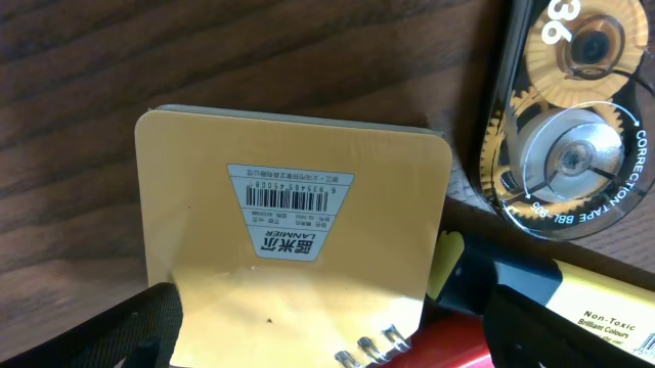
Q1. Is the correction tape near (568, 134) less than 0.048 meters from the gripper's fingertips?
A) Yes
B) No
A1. B

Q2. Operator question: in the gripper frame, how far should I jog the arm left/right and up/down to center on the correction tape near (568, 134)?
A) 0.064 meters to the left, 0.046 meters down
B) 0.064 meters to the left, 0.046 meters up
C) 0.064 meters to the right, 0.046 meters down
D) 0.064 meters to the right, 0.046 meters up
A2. D

